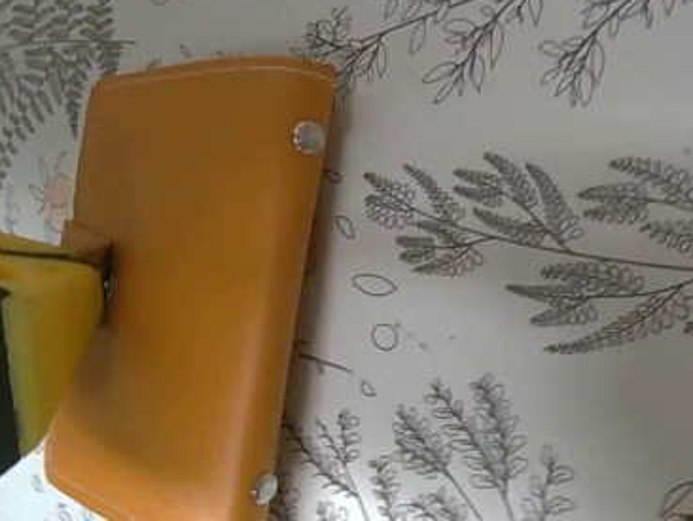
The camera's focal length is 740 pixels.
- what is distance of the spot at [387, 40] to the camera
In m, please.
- I'd estimate 0.160 m.
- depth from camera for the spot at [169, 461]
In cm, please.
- Around 16.6 cm.
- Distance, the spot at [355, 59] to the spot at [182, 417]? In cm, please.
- approx 8.6 cm
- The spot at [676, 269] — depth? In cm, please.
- 11.8 cm or so.
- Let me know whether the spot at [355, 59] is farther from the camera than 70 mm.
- yes
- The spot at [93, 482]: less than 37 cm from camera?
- yes
